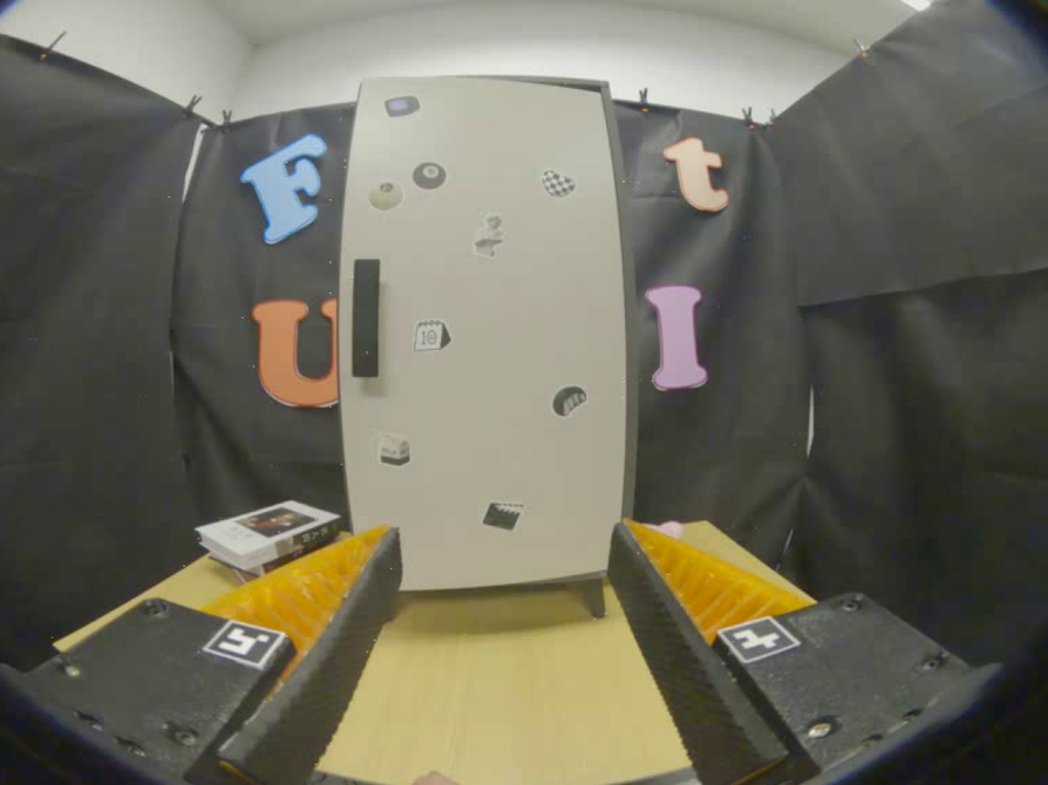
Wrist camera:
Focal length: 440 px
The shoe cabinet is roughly 346 mm across.
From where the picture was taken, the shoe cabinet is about 509 mm away.
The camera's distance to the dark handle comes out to 486 mm.
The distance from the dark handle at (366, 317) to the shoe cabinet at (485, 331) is 138 mm.
